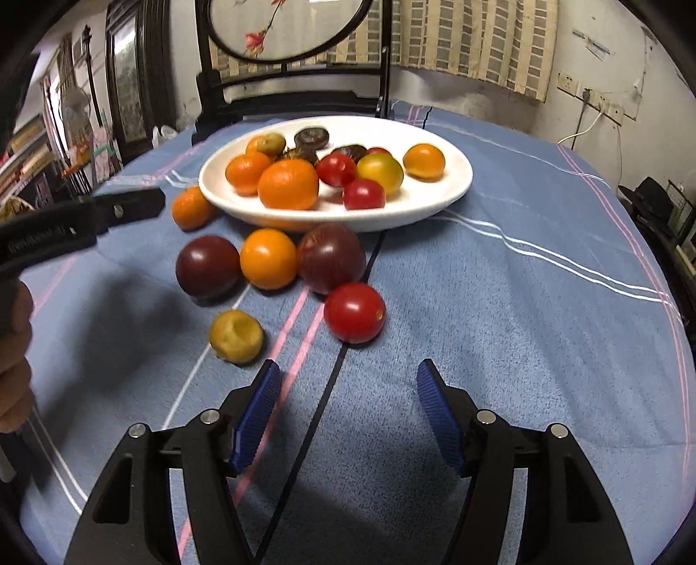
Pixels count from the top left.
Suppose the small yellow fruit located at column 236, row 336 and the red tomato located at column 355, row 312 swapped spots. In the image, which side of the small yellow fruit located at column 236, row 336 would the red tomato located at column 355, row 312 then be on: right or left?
left
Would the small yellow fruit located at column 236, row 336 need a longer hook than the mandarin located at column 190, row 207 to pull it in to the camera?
no
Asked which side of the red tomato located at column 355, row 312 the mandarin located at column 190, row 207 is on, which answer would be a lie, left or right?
right
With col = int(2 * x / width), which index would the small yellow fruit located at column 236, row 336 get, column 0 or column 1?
column 0
